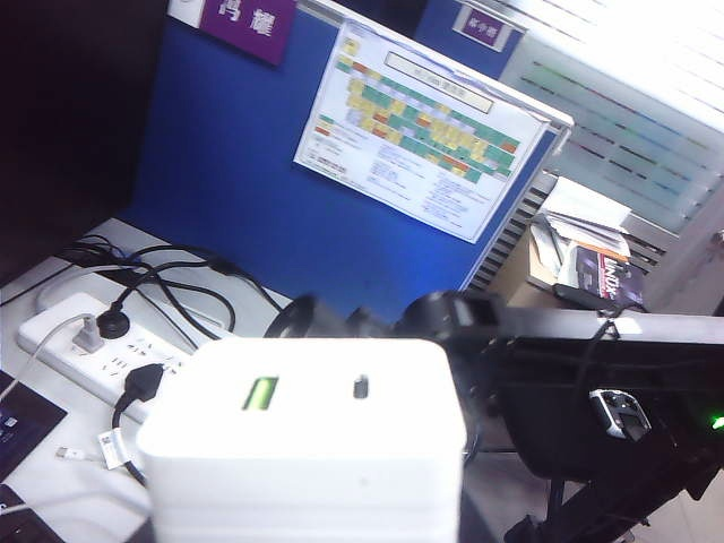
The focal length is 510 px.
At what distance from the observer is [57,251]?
0.51 meters

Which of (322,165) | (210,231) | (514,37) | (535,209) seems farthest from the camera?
(535,209)

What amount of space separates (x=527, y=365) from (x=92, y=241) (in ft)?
2.26

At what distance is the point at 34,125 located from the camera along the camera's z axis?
393mm

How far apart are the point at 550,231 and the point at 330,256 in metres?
1.25

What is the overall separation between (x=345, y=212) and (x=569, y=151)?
1404 mm

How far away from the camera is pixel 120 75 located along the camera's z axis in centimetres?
46.8

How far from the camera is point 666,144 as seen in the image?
5.969 feet

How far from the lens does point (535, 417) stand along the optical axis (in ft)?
4.53

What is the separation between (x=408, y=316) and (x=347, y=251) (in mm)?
433

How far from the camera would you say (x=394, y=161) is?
2.373 ft

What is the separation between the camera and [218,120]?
0.75 meters

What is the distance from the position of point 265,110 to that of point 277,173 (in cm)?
9.2

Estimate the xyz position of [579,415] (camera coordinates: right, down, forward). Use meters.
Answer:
(0.583, 0.399, 1.445)

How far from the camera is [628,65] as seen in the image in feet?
5.68

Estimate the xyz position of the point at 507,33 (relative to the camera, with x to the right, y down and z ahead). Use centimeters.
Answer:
(42.5, -75.0, 161.4)

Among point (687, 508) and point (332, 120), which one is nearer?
point (332, 120)

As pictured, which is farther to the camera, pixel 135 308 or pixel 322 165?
pixel 322 165

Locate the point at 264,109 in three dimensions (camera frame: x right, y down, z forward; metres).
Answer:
(-0.151, -0.231, 0.726)

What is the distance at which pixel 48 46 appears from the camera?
1.211ft

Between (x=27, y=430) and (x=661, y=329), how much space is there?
22.37 inches

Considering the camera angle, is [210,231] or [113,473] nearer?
[113,473]

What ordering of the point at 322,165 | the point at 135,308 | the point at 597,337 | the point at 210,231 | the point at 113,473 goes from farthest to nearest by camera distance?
the point at 210,231
the point at 322,165
the point at 135,308
the point at 113,473
the point at 597,337
